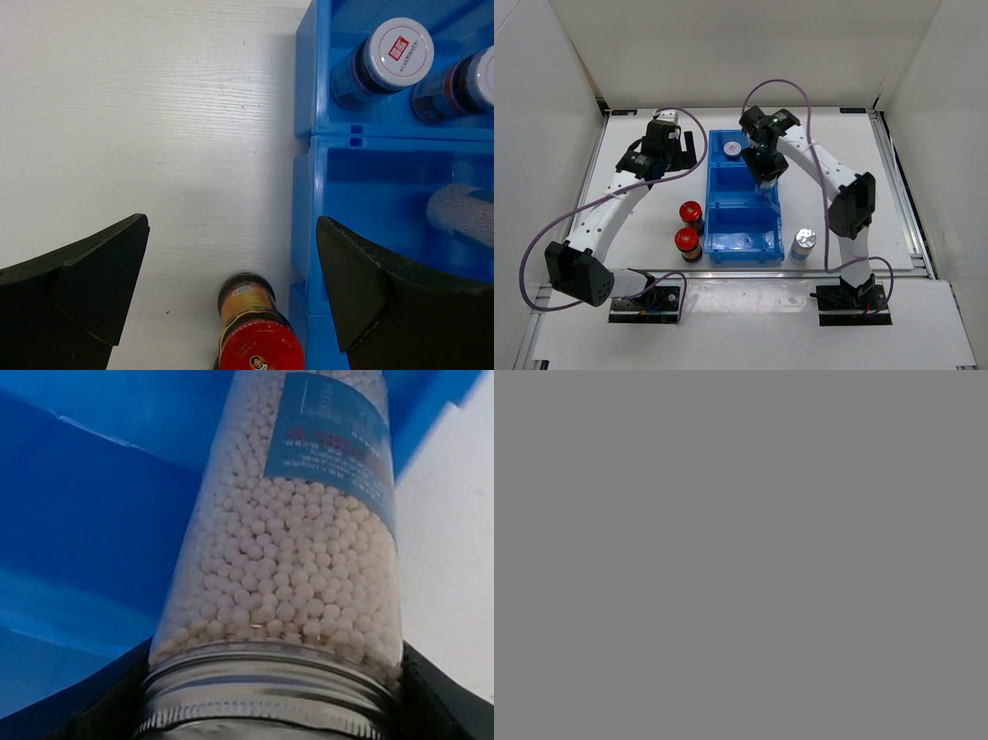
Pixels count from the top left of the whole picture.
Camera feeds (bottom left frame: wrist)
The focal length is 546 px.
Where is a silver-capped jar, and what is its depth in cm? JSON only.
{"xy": [295, 524], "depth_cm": 12.6}
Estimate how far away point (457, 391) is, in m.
0.199
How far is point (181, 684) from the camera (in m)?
0.102
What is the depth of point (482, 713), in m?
0.093
